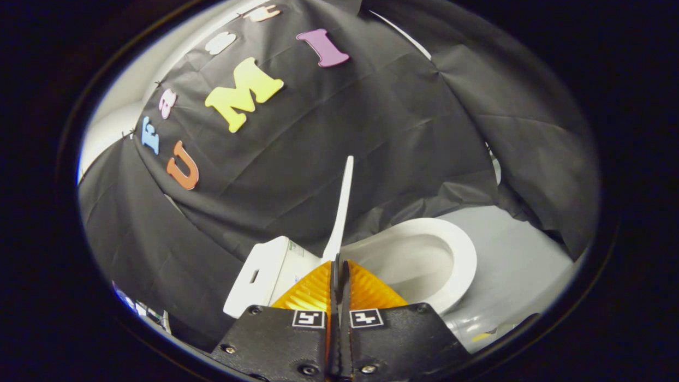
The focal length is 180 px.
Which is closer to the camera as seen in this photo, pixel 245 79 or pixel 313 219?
pixel 245 79

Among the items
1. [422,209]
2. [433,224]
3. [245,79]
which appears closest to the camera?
[433,224]

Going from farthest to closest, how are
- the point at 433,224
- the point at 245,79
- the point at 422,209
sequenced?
the point at 422,209, the point at 245,79, the point at 433,224

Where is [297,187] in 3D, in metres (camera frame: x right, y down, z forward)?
(-0.251, -0.024, 1.026)

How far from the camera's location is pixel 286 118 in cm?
81.8

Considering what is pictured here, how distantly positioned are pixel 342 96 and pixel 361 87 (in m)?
0.120

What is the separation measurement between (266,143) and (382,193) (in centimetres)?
77.6

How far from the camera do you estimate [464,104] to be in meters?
0.580

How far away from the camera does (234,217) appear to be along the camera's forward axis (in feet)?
3.602

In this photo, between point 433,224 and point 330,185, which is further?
point 330,185

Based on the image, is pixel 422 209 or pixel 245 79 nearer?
pixel 245 79

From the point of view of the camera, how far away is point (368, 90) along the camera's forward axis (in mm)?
769

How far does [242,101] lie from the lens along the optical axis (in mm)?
728

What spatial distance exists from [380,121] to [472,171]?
62.4cm

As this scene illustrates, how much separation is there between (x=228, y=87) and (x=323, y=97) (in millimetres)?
576

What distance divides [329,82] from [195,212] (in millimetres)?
1393

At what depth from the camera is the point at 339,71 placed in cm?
70.4

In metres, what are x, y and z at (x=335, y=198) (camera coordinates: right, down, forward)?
(-0.025, 0.056, 1.084)

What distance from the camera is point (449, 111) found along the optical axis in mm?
685

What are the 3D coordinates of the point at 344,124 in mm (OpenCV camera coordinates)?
(26, -398, 862)

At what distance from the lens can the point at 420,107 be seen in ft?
2.509

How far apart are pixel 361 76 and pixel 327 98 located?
9.16 inches

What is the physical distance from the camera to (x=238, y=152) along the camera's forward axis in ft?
2.885
